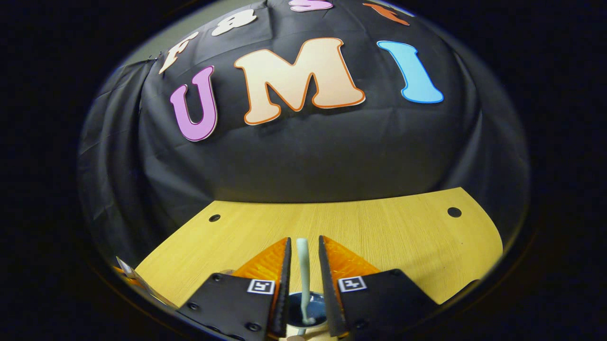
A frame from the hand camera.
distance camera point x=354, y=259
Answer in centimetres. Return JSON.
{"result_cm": 9.5}

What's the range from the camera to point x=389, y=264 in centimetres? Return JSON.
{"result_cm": 21.8}

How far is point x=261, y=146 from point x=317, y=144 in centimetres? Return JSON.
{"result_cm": 18.0}

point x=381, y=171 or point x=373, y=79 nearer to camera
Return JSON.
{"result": "point x=373, y=79"}

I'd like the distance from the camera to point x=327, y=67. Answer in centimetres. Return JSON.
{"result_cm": 32.0}

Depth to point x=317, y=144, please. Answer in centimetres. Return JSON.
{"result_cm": 42.8}

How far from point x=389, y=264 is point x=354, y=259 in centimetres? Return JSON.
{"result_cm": 22.7}

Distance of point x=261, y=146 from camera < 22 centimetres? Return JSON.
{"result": false}

